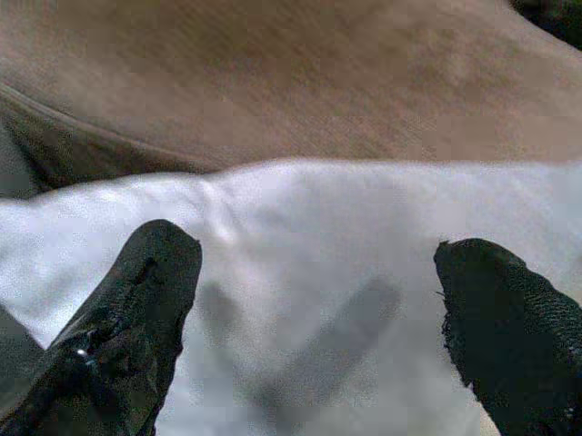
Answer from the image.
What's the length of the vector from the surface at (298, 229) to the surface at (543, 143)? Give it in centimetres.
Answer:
about 17.8 centimetres
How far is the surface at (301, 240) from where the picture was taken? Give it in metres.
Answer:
about 0.153 metres
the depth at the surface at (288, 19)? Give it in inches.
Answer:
about 9.3 inches
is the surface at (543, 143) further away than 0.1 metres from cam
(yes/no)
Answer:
yes
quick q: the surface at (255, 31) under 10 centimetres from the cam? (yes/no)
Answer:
no
